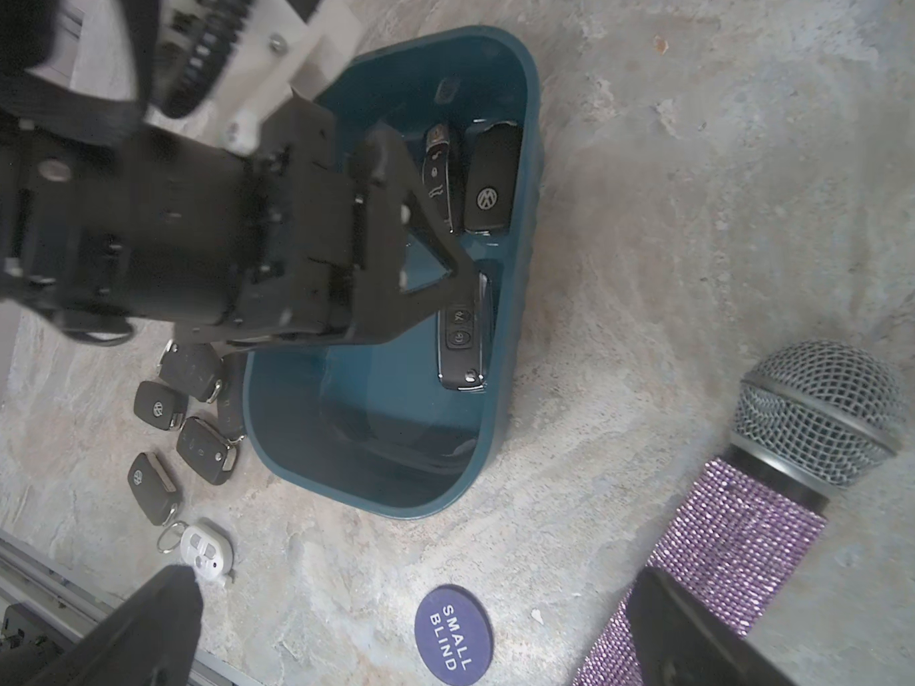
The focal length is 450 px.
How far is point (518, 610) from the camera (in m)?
0.25
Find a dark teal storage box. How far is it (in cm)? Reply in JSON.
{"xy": [359, 428], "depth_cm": 31.3}
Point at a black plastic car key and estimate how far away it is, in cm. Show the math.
Position in the image: (155, 492)
Edges: (135, 459), (172, 519)
Span in pixels = sqrt((172 - 135)^2 + (519 - 459)^2) = 70 px
Real span: about 6.8 cm
Distance from the camera = focal length * real span / span in pixels = 450 * 6.8 / 70 = 43.7 cm
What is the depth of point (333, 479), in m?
0.25
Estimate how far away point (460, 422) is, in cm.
27.9
